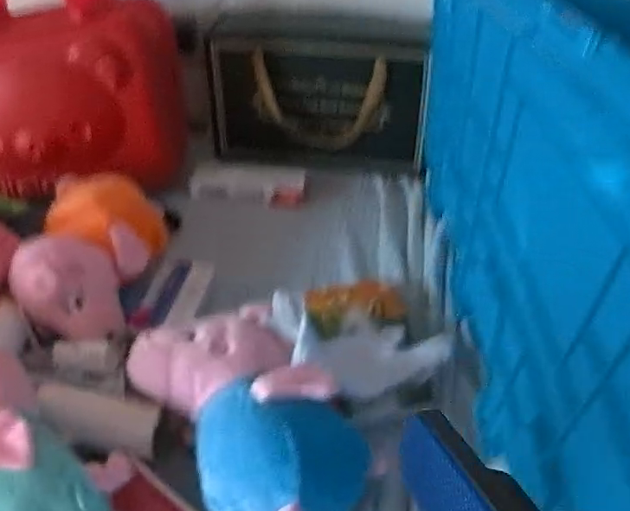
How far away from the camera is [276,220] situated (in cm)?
58.6

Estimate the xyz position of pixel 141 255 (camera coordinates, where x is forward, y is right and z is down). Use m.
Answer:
(0.469, -0.158, 0.000)

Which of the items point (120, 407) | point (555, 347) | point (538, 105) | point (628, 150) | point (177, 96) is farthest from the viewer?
point (177, 96)

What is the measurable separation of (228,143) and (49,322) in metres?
0.34

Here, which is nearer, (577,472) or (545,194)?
(577,472)

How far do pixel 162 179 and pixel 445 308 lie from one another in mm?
341

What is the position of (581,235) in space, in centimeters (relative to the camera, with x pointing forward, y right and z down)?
(21.1, 11.7, -0.8)

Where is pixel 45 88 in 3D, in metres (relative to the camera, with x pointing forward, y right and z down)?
(0.475, -0.268, -0.175)

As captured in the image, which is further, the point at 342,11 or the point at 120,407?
the point at 342,11

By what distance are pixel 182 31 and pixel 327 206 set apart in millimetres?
280

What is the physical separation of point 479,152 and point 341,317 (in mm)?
188

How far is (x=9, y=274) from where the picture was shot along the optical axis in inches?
16.02

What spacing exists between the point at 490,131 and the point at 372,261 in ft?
0.79

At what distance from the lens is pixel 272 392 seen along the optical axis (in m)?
0.32

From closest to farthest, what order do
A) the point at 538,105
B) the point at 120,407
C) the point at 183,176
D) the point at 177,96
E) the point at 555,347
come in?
1. the point at 555,347
2. the point at 538,105
3. the point at 120,407
4. the point at 177,96
5. the point at 183,176

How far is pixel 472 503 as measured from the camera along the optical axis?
0.282 feet

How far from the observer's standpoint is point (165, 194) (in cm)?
61.1

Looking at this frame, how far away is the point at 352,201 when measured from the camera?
2.036ft

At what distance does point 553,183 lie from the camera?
0.24 metres

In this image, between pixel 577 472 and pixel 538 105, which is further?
pixel 538 105

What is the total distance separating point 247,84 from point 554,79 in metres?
0.43

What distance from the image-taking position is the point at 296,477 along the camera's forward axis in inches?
11.08

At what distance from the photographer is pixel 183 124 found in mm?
593
